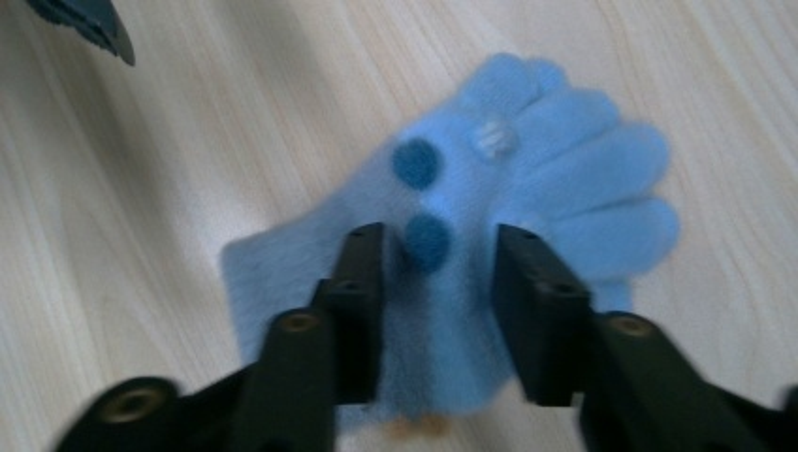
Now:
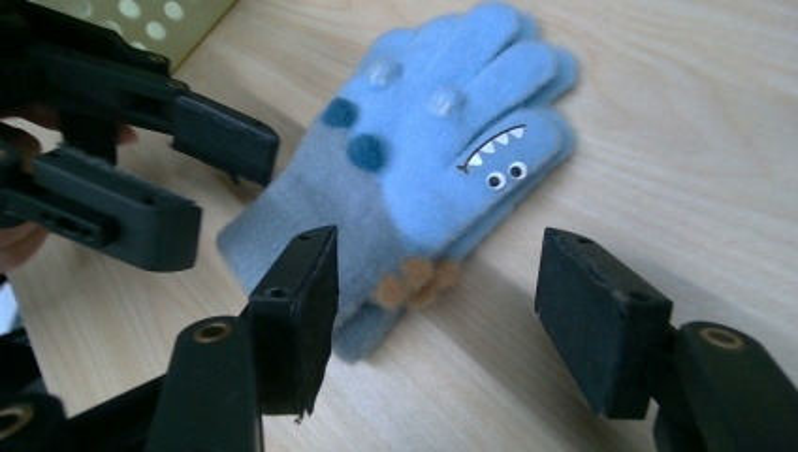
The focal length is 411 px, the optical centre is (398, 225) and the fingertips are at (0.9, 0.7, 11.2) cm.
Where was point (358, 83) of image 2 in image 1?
[458, 129]
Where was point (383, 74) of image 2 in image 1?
[498, 146]
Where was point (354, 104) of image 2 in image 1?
[440, 158]
